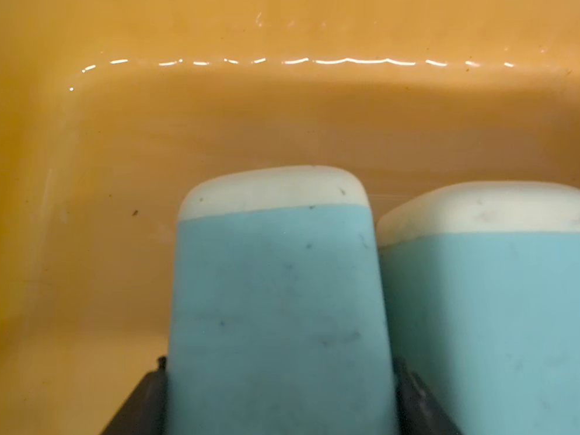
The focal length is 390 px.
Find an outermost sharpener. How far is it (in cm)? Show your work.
Pixel: (279, 348)
Opposite edges: (169, 338), (387, 338)
Apparent span = 387 - 169 = 218 px
Actual span ≈ 4.8 cm
Depth = focal length × actual span / apparent span = 390 × 4.8 / 218 = 8.6 cm
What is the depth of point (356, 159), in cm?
19.1
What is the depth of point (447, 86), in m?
0.207
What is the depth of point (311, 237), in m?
0.089
